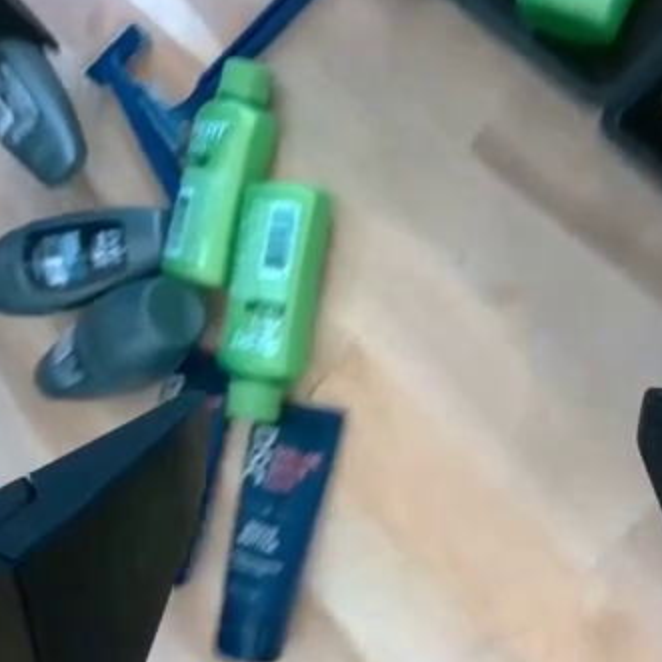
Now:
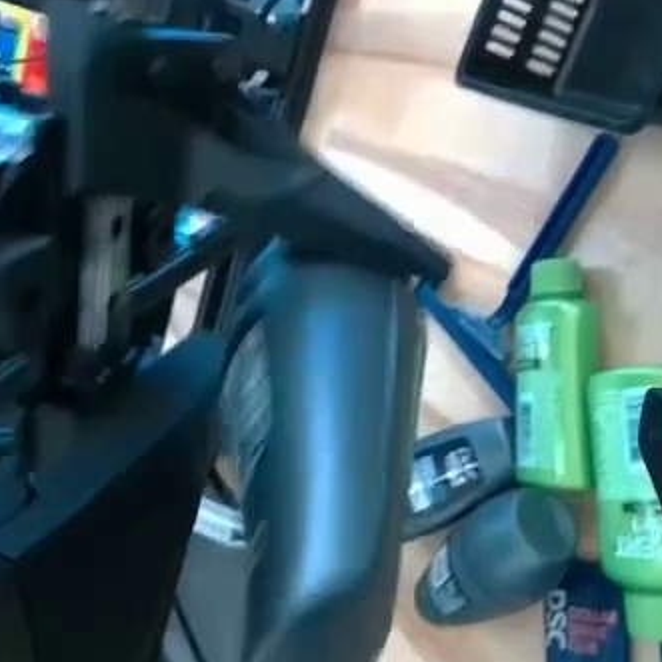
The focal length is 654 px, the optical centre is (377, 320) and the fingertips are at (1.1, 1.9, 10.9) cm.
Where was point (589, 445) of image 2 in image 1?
[233, 246]
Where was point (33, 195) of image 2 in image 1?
out of view
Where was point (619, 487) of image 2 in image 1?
[248, 287]
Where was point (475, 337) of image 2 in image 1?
[151, 121]
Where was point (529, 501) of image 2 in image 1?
[163, 289]
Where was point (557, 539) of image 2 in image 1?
[183, 327]
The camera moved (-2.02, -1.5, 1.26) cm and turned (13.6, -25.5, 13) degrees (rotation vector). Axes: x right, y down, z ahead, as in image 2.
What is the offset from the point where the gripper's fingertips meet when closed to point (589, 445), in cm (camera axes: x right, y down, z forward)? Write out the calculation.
Match in image 1: (233, 246)
Lens distortion: small
Without the rotation = (233, 246) rotated by (-13.6, 25.5, -13) degrees = (533, 404)
Shift in x = 533 − 589 = -56 px
Pixels from centre = 533 − 377 = 156 px
Depth = (focal length × move right − pixels from centre × move ahead) ÷ shift = (654 × (-2.02) − 156 × 1.26) ÷ (-56) = (-1321.08 − 196.56) ÷ (-56) = -1517.64 ÷ (-56) = 27.1 cm
Right of the camera = (x − centre x) × depth ÷ focal length = (589 − 377) × 27.1 ÷ 654 = 8.8 cm
Down from the camera = (y − centre y) × depth ÷ focal length = (445 − 320) × 27.1 ÷ 654 = 5.2 cm
From the fingertips = (right, down, depth) − fingertips = (8.8, 5.2, 27.1) − (1.1, 1.9, 10.9) = (7.7, 3.3, 16.2) cm
If I closed now, would that point be between the fingertips? no
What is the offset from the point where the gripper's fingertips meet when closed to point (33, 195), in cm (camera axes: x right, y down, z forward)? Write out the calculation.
Match in image 1: out of view, so can't triangulate
Depth ≈ 12.4 cm
Right of the camera = (x − centre x) × depth ÷ focal length = (33 − 377) × 12.4 ÷ 654 = -6.5 cm
Down from the camera = (y − centre y) × depth ÷ focal length = (195 − 320) × 12.4 ÷ 654 = -2.4 cm
From the fingertips = (right, down, depth) − fingertips = (-6.5, -2.4, 12.4) − (1.1, 1.9, 10.9) = (-7.6, -4.3, 1.5) cm
If I closed now, would that point be between the fingertips? no
